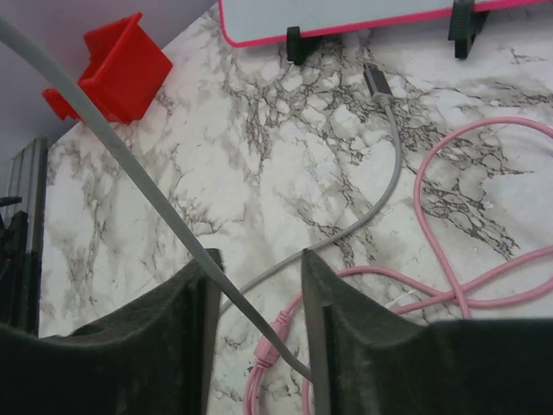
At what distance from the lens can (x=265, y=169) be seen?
332 millimetres

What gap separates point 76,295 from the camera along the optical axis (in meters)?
0.378

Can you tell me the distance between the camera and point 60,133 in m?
0.671

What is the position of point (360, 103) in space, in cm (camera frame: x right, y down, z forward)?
(7.1, -8.8, 31.7)

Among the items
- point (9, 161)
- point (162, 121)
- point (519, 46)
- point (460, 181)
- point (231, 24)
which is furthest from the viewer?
point (9, 161)

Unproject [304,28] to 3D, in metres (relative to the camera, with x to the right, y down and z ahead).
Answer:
(0.027, -0.172, 0.361)

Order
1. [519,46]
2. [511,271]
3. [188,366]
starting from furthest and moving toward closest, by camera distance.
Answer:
[519,46] → [511,271] → [188,366]

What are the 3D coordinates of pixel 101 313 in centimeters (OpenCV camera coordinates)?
(-16.3, 9.9, 34.5)

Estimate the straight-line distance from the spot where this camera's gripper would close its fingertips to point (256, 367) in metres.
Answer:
0.117

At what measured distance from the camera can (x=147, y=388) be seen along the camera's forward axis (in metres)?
0.063

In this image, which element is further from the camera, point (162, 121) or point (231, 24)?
point (162, 121)

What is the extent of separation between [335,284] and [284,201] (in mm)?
203

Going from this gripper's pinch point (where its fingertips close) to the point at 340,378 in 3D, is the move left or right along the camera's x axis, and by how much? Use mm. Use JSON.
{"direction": "right", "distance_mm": 17}

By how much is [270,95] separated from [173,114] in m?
0.147

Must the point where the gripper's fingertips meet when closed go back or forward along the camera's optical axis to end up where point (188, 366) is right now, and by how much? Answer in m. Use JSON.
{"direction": "back", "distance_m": 0.058}

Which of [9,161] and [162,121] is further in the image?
[9,161]

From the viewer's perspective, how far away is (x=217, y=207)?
33.9cm

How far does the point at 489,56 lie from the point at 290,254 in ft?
0.677

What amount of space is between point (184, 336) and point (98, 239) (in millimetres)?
366

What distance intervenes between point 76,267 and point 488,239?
0.391 meters

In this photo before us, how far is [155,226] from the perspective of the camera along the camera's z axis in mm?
370

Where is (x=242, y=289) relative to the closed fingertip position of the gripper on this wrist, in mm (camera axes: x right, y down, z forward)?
(-19, 41, 129)

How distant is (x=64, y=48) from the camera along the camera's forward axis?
582 millimetres

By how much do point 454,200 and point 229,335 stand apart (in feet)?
0.579

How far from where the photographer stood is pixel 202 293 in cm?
10.6

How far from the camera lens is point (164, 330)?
74 mm

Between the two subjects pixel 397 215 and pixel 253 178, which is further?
pixel 253 178
